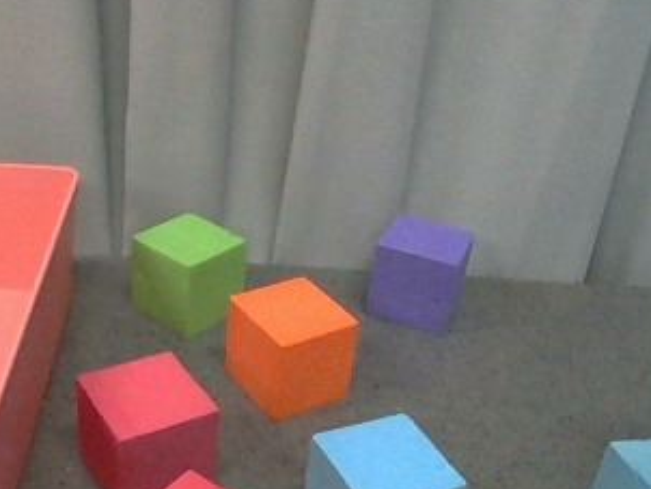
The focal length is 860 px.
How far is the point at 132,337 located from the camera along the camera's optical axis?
23.84 inches

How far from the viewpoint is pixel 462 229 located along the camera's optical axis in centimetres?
73.2

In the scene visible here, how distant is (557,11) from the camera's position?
0.648m

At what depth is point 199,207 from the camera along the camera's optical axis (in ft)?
2.266

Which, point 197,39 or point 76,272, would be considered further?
point 76,272

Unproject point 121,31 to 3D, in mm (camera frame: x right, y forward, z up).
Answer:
(-150, 636, 155)

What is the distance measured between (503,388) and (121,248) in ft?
1.062

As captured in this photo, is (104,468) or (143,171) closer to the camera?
(104,468)

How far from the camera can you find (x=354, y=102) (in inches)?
25.72

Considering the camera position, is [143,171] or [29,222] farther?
[143,171]

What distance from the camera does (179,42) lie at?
0.613 m

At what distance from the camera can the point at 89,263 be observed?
69.0cm

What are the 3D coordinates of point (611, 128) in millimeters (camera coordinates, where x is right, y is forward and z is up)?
(215, 696, 86)

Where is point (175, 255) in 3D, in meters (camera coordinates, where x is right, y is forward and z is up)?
(-0.104, 0.593, -0.008)

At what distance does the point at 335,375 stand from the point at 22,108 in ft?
1.022

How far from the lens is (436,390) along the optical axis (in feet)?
1.946

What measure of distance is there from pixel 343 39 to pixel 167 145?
15.0cm

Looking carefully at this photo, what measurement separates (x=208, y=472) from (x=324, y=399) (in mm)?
115

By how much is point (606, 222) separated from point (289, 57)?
1.001 feet

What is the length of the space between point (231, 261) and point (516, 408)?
0.220 meters

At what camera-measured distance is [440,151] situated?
2.306 ft

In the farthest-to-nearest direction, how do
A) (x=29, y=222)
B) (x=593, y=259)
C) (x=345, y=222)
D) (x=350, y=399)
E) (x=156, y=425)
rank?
(x=593, y=259)
(x=345, y=222)
(x=29, y=222)
(x=350, y=399)
(x=156, y=425)

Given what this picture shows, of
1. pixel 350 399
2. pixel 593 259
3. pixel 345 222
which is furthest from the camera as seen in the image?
pixel 593 259
